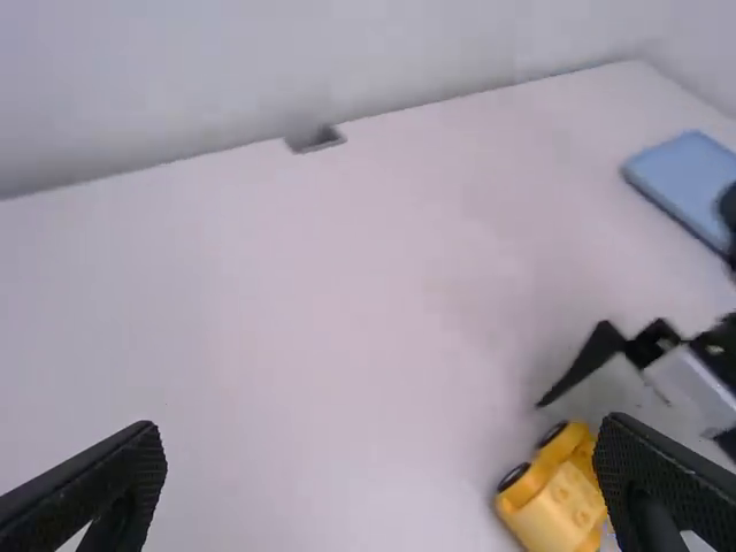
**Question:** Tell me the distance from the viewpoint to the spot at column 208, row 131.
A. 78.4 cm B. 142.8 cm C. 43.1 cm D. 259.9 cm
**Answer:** C. 43.1 cm

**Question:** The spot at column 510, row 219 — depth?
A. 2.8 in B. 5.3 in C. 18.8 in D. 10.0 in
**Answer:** C. 18.8 in

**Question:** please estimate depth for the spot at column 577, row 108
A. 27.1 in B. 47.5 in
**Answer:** A. 27.1 in

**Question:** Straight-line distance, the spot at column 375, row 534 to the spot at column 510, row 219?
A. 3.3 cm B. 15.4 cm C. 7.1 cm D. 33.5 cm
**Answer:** D. 33.5 cm

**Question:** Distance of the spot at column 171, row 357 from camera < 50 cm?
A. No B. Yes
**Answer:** B. Yes

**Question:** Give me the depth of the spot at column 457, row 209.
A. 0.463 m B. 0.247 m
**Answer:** A. 0.463 m

